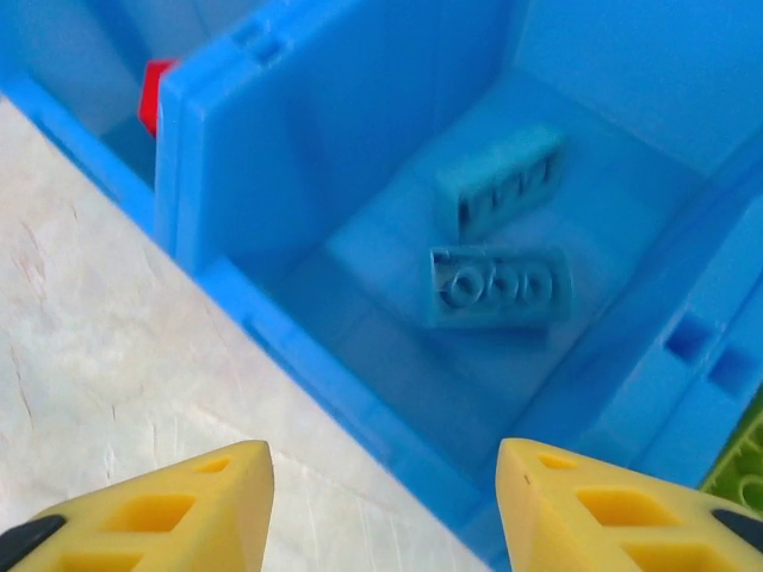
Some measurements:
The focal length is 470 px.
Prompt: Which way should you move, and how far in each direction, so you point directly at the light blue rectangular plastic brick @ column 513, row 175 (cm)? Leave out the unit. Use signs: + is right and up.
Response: [+6.5, +2.0]

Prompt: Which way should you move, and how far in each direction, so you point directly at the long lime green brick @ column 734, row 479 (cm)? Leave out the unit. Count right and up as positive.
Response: [+12.7, -6.3]

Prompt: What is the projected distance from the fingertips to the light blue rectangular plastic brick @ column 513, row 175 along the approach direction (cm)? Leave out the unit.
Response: 16.3

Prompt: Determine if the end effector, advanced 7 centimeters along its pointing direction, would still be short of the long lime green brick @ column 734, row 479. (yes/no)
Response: No.

